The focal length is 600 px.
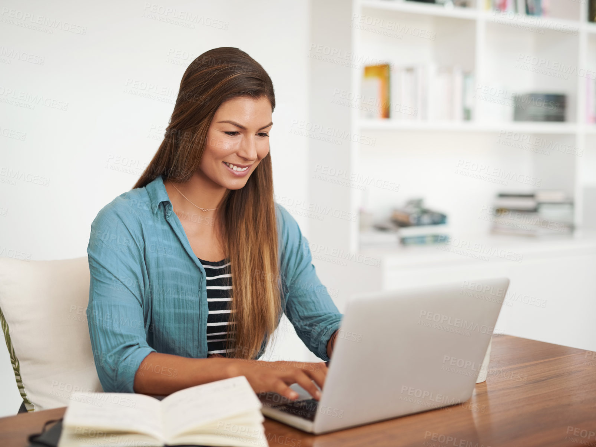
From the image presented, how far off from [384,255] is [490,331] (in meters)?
1.56

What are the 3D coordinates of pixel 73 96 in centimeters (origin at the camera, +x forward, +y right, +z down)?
(240, -90, -50)

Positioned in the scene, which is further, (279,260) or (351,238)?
(351,238)

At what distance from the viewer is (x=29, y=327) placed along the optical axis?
146cm

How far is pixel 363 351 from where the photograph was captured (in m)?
0.90

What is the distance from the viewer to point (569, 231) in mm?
3228

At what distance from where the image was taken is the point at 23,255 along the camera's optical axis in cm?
233

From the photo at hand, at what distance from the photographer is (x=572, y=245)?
3.05 m

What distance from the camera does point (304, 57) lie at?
2.88 meters

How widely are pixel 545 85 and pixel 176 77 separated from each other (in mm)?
2131

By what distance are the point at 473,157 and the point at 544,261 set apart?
726 mm

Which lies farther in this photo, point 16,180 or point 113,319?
point 16,180

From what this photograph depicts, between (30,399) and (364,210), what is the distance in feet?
5.98

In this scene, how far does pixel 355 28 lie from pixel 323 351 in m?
1.62

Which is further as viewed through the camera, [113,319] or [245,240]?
[245,240]

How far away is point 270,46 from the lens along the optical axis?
2.80 m

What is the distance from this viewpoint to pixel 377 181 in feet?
10.2

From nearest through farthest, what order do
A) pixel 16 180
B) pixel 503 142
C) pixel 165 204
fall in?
pixel 165 204, pixel 16 180, pixel 503 142

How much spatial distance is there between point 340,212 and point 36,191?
127cm

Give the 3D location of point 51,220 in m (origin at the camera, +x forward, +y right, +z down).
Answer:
(2.39, -0.98, -0.01)

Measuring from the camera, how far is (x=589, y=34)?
11.3 ft

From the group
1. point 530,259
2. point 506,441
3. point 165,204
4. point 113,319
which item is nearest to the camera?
point 506,441

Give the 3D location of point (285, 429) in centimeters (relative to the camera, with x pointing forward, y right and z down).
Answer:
(95, -2, 32)
